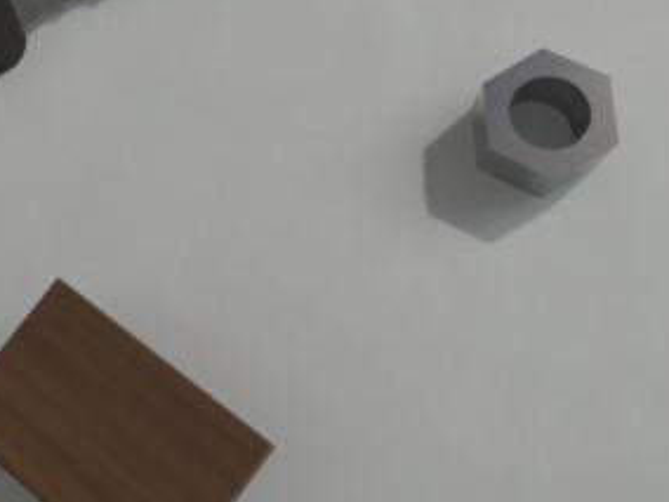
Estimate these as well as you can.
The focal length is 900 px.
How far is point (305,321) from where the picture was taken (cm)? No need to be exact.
Approx. 15 centimeters.
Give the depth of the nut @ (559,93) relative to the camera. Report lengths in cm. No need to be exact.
Approx. 15 centimeters.
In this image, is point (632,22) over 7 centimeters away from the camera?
Yep.
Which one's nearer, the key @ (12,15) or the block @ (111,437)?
The block.
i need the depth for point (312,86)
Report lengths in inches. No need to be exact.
Approx. 6 inches.
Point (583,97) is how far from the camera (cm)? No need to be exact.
Approx. 15 centimeters.
